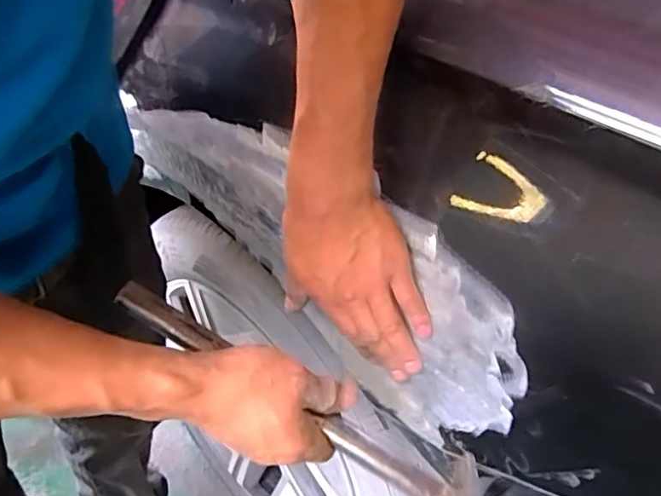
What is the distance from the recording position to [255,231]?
1.857 ft

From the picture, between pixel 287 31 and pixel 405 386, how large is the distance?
315mm

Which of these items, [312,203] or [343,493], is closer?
[312,203]

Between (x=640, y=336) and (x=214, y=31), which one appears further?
(x=214, y=31)

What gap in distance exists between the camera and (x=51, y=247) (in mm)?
450

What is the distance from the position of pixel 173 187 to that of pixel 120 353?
368 mm

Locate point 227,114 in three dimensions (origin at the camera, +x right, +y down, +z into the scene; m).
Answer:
(-0.098, -0.126, 0.553)

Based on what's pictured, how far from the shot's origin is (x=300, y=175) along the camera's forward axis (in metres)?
0.403

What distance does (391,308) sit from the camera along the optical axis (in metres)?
0.450

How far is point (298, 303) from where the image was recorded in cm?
49.7

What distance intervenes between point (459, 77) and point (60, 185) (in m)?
0.303

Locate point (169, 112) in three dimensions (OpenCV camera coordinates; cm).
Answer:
(-16.4, -13.9, 59.9)

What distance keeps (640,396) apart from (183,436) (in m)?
1.000

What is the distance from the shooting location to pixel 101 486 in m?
0.856

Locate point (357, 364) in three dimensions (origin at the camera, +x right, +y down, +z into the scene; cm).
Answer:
(2.5, 10.8, 53.7)

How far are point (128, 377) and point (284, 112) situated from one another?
27.1cm

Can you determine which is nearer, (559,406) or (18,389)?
(18,389)

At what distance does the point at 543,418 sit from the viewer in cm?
42.7

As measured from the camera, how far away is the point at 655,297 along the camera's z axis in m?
0.358

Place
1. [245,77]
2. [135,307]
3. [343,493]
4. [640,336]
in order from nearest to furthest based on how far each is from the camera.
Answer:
[640,336], [135,307], [245,77], [343,493]

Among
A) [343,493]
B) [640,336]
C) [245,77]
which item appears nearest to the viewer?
[640,336]

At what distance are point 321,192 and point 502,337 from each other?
169mm

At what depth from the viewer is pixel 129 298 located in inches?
16.12
